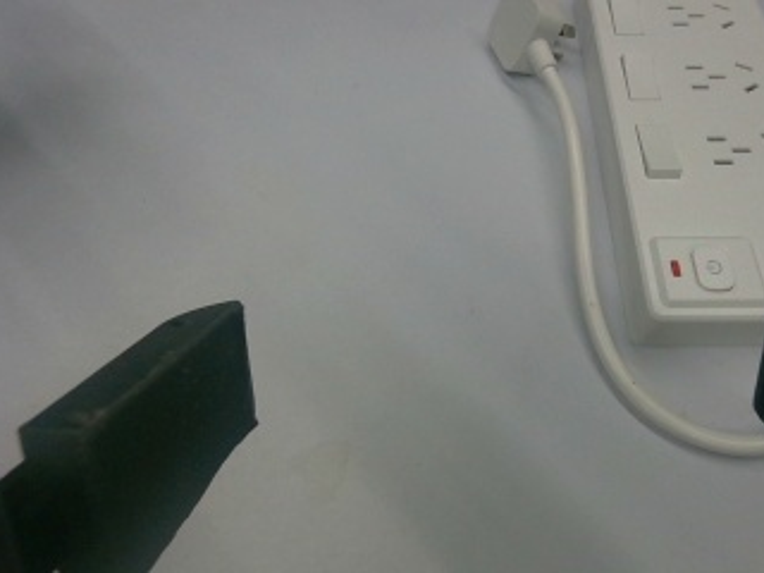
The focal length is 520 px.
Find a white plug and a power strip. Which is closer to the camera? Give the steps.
White plug: at (528, 27), depth ≈ 25.0 cm
Power strip: at (734, 230), depth ≈ 19.8 cm
Comparison: 19.8 < 25.0
Answer: power strip
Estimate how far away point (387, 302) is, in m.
0.214
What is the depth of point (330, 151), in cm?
25.2
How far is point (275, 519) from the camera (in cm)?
17.6
